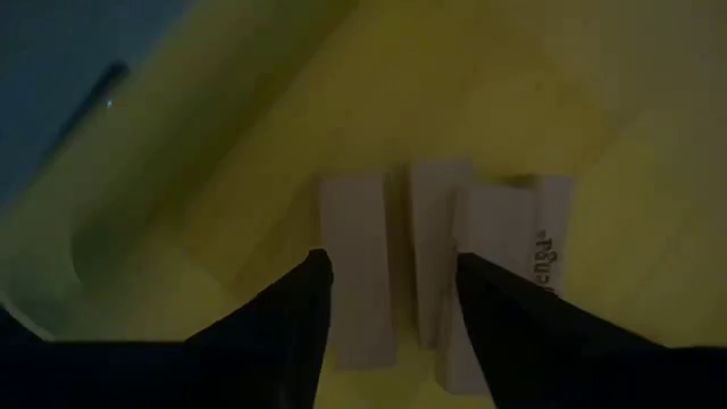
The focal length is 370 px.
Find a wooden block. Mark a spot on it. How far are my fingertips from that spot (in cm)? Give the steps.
Where the fingertips would meet: pixel (400, 271), depth: about 11.0 cm
Wooden block: pixel (361, 336), depth: about 14.0 cm
Ahead = object depth - fingertip depth = 14.0 - 11.0 = 3.0 cm
Right of the fingertips: about -1.2 cm
Down from the fingertips: about 3.0 cm
Straight-line distance = sqrt(ahead^2 + right^2 + down^2) = sqrt(3.0^2 + (-1.2)^2 + 3.0^2) = 4.4 cm
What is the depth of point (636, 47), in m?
0.163
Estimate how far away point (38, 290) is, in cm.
8.7
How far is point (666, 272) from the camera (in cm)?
16.6
